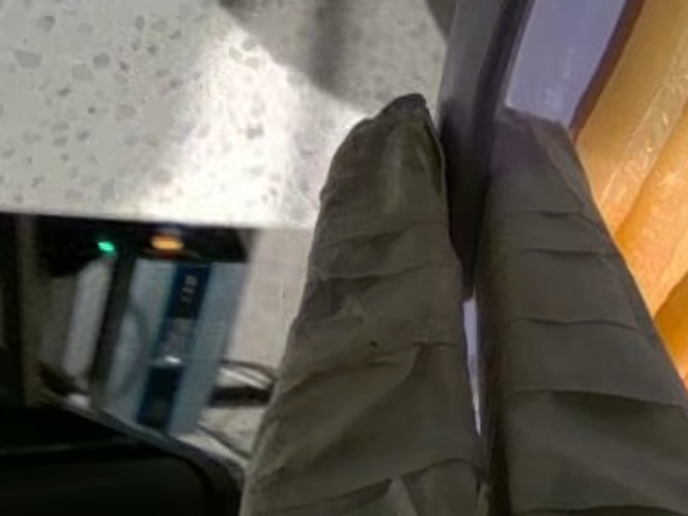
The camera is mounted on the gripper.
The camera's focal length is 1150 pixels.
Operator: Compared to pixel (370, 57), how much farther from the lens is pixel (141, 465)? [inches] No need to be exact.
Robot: About 13 inches
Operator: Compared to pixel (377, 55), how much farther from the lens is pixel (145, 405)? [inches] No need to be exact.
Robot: About 32 inches
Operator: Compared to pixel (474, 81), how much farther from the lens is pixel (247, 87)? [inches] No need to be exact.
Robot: About 3 inches
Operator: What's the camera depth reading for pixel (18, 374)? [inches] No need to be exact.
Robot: About 35 inches
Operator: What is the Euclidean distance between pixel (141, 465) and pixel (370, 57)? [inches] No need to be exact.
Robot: About 15 inches
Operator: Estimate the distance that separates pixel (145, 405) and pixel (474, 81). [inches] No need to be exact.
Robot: About 38 inches
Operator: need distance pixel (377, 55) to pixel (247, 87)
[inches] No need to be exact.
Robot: About 1 inch
